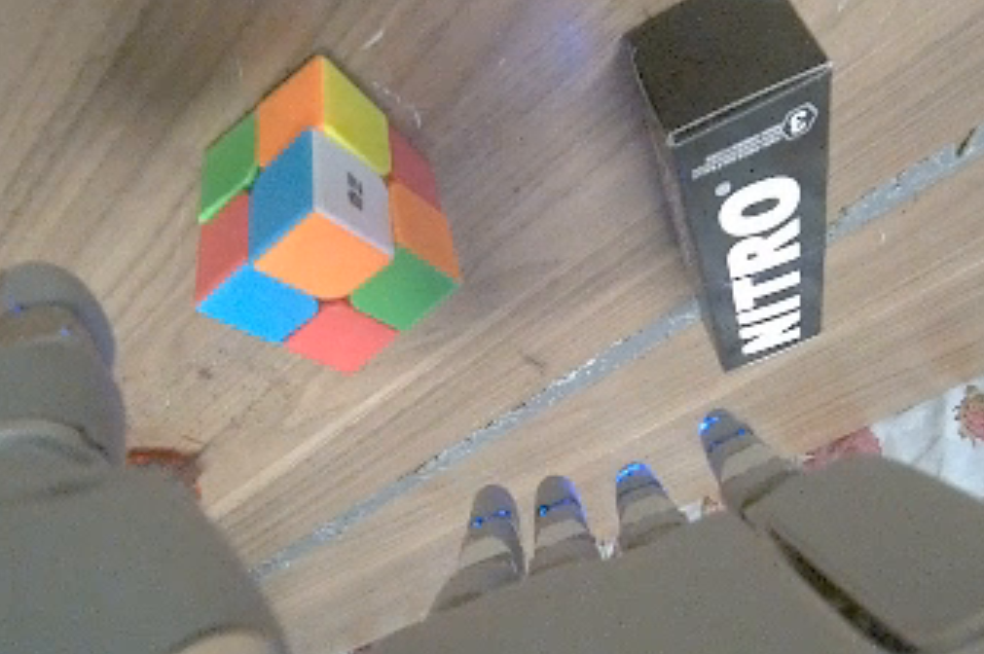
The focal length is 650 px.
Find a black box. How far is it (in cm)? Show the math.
Location: (731, 62)
Opposite edges: (671, 186), (826, 145)
Size in the image = sqrt((826 - 671)^2 + (186 - 145)^2) = 160 px
Real size: about 4.3 cm
Distance from the camera = focal length * real size / size in the image = 650 * 4.3 / 160 = 17.5 cm
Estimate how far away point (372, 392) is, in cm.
31.6
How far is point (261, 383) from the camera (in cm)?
29.1
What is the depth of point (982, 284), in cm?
35.1
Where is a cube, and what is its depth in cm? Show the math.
Location: (322, 246)
Opposite edges: (269, 273), (373, 170)
Size in the image = sqrt((373 - 269)^2 + (273 - 170)^2) = 146 px
Real size: about 3.6 cm
Distance from the camera = focal length * real size / size in the image = 650 * 3.6 / 146 = 16.0 cm
